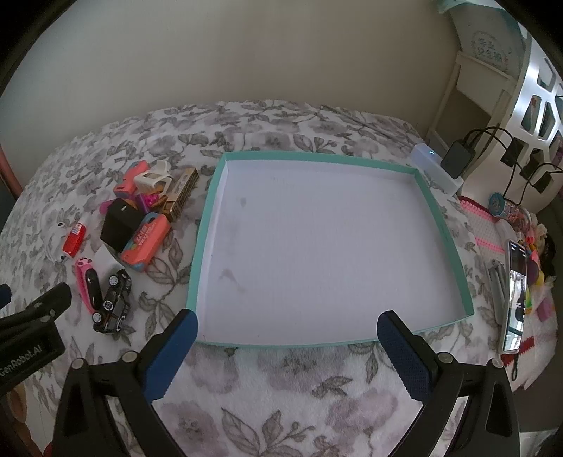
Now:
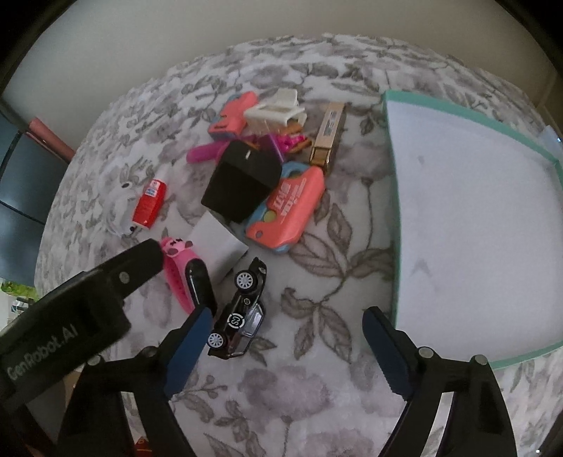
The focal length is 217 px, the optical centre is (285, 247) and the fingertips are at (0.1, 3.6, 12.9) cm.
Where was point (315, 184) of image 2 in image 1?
[160, 226]
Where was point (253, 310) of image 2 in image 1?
[119, 300]
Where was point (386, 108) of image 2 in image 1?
[224, 168]
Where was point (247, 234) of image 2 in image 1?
[122, 257]
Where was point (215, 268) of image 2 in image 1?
[102, 277]
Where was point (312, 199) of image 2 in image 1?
[157, 235]
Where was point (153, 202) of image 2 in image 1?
[76, 239]
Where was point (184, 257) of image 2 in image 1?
[86, 267]
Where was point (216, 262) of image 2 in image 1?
[103, 273]
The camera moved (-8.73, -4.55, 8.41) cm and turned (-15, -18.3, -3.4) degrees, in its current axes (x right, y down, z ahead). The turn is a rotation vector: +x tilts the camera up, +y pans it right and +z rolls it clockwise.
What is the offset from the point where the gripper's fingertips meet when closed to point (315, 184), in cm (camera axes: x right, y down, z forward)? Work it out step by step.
In image 1: (160, 226)
Lens distortion: too large to triangulate
Estimated depth ≈ 15.1 cm
Right of the camera ≈ 2.2 cm
Down from the camera ≈ -4.6 cm
Offset = (right, down, depth) − fingertips = (2.2, -4.6, 15.1) − (0.1, 3.6, 12.9) = (2.1, -8.2, 2.2) cm
Would closing now pinch that exact spot? no
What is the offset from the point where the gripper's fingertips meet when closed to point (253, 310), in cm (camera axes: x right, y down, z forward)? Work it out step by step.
In image 1: (119, 300)
Lens distortion: too large to triangulate
Estimated depth ≈ 13.1 cm
Right of the camera = (x − centre x) × depth ÷ focal length = (253 − 285) × 13.1 ÷ 217 = -1.9 cm
Down from the camera = (y − centre y) × depth ÷ focal length = (310 − 247) × 13.1 ÷ 217 = 3.8 cm
Offset = (right, down, depth) − fingertips = (-1.9, 3.8, 13.1) − (0.1, 3.6, 12.9) = (-2.0, 0.2, 0.2) cm
Would closing now pinch that exact spot? maybe
